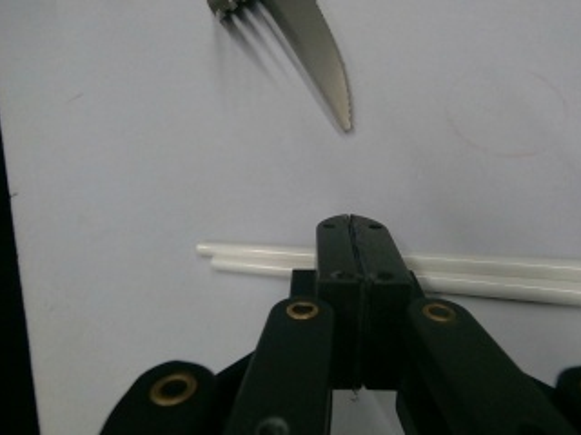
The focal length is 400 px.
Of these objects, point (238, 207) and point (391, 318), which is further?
point (238, 207)

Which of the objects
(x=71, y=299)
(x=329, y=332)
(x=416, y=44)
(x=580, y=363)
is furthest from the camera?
(x=416, y=44)

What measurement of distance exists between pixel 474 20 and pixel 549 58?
3.1 cm

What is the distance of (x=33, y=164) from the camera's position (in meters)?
0.149

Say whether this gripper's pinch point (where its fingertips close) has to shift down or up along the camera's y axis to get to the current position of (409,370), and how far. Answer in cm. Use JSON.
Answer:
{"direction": "down", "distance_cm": 2.0}

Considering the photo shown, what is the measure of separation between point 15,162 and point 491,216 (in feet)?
0.549

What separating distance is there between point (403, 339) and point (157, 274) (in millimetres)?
81

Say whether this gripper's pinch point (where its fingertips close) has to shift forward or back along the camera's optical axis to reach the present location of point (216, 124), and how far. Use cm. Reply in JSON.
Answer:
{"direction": "forward", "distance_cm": 3.3}

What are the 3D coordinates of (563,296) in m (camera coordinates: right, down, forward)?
(0.072, 0.021, 0.101)

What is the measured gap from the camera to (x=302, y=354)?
57mm

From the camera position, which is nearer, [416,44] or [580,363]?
[580,363]

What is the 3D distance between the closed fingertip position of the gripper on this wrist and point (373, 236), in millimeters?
25

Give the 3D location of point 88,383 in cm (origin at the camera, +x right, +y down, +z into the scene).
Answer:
(-5.6, 4.6, 11.1)

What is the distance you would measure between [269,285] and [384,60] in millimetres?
94

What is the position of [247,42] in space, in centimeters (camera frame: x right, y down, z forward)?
(-1.7, -7.1, 16.1)

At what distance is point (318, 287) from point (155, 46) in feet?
0.466

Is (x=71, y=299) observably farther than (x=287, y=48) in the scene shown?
No

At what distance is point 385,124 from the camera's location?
0.134m

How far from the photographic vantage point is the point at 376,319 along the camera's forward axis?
0.071 metres

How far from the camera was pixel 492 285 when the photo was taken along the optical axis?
104 mm

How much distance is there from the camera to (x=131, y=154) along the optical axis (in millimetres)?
144

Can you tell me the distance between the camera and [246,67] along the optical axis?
0.155 meters

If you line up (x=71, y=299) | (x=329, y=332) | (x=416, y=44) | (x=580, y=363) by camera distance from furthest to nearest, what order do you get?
(x=416, y=44)
(x=71, y=299)
(x=580, y=363)
(x=329, y=332)

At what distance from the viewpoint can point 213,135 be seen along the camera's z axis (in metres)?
0.143

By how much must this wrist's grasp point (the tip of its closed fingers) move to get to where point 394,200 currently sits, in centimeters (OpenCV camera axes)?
(1.8, -1.2, 0.9)

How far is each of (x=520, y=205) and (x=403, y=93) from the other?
5.5cm

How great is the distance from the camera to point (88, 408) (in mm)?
108
